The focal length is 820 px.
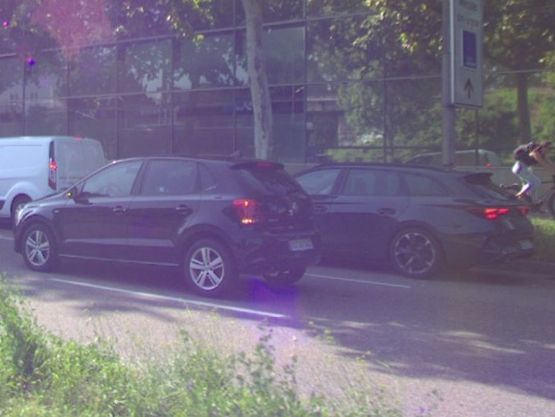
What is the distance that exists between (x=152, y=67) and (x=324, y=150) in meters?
20.8

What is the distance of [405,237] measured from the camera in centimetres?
1122

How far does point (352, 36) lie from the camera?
110 ft

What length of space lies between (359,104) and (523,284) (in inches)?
1874

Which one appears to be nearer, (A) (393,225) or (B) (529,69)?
(A) (393,225)

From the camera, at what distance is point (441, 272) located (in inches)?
439

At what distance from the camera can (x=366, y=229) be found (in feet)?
37.3

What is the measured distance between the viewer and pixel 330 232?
9123 millimetres

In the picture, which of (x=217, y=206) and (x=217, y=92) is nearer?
(x=217, y=206)

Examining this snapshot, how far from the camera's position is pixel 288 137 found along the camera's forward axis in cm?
3985

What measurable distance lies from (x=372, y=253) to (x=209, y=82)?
2350cm

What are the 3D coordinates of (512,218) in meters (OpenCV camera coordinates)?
(2.71, 0.08, 10.95)

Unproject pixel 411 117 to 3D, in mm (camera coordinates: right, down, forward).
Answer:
(8397, -5859, 57355)

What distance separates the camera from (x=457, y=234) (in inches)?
426

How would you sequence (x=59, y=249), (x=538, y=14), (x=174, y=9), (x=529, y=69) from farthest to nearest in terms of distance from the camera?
(x=538, y=14) > (x=529, y=69) > (x=174, y=9) > (x=59, y=249)

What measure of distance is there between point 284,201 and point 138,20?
14152 millimetres

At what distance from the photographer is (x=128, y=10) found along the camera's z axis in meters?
21.0

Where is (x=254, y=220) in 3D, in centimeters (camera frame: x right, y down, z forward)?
(-24, 11, 824)

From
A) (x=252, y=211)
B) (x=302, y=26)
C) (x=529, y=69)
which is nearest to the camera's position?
(x=252, y=211)

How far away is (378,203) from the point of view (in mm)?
11319

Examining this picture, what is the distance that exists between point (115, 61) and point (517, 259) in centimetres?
2750

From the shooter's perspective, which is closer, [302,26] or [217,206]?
[217,206]

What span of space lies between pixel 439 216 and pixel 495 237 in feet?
2.13
